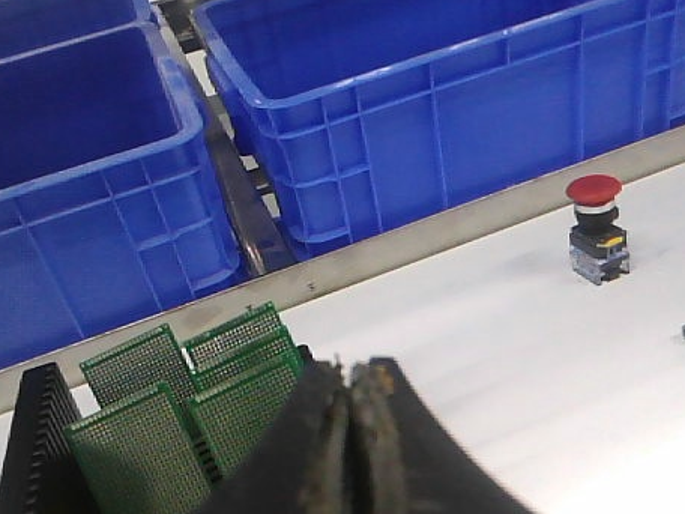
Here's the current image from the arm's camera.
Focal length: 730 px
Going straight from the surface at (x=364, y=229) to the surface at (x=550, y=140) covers seven inches.
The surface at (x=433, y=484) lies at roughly three inches from the camera.
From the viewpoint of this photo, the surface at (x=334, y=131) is twenty-three inches away.
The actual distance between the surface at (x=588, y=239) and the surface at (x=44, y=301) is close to seventeen inches.
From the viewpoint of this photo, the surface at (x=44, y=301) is twenty-three inches away.
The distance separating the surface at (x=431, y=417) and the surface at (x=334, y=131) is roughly twenty inches.
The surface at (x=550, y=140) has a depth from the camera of twenty-six inches.
